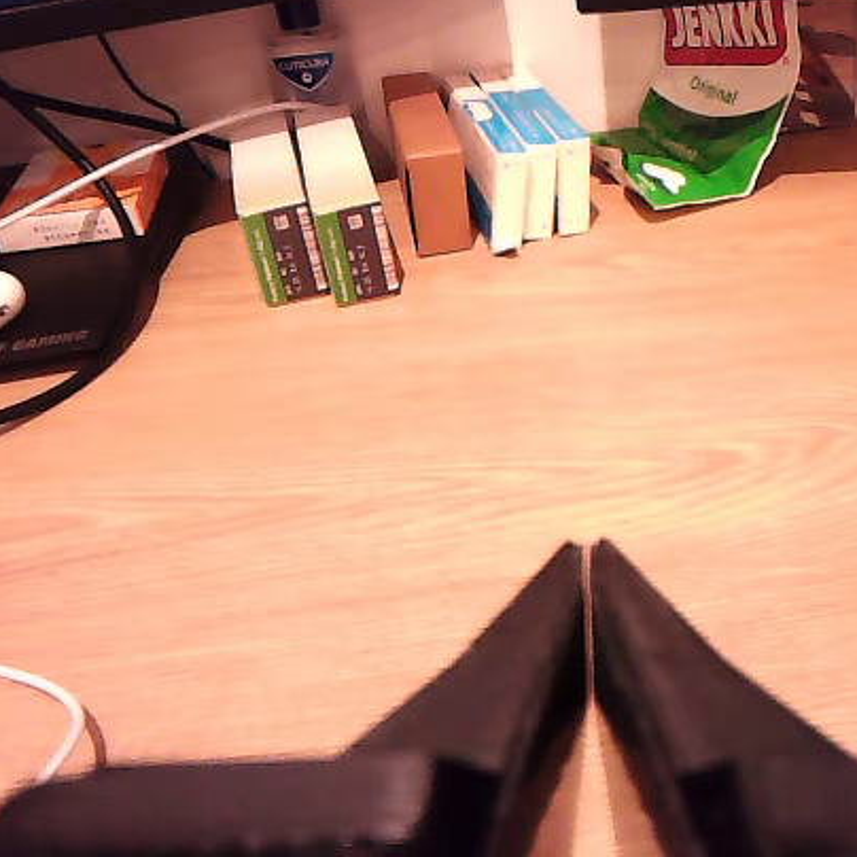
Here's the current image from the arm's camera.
The green packet located at <711, 119> is how far from the camera?
A) 100.2 cm
B) 56.3 cm
C) 178.3 cm
B
Please work out how wide the box located at <427, 151> is.
A) 0.9 cm
B) 3.2 cm
C) 6.0 cm
D) 1.7 cm
B
Find the distance between the box located at <427, 151> and the camera.
A) 30.0 cm
B) 18.7 cm
C) 11.6 cm
D) 48.1 cm
D
